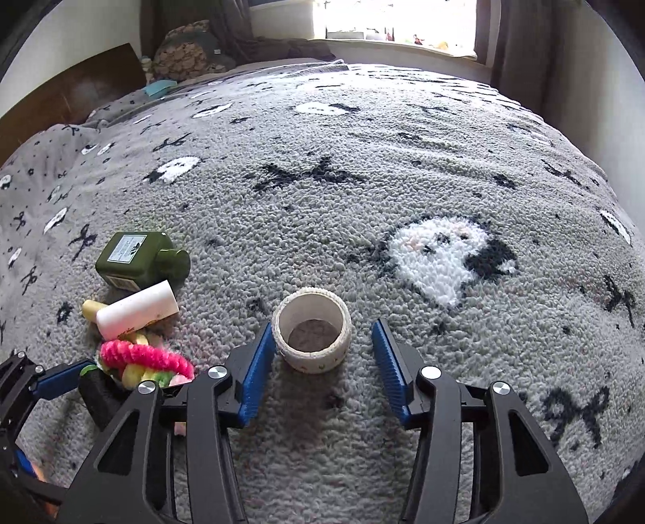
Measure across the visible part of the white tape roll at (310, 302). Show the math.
Real size ≈ 3.3 cm
Edge pixels: (272, 330), (351, 330)
Size in pixels = 351 − 272 = 79 px
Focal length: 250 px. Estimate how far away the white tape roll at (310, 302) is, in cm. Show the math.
Distance from the camera = focal length × real size / size in pixels = 250 × 3.3 / 79 = 10.4 cm
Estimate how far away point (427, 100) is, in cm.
36.0
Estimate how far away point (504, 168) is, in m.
0.211
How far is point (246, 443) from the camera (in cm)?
8.8
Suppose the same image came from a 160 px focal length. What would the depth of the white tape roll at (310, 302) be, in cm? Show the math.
Distance from the camera = focal length × real size / size in pixels = 160 × 3.3 / 79 = 6.7 cm
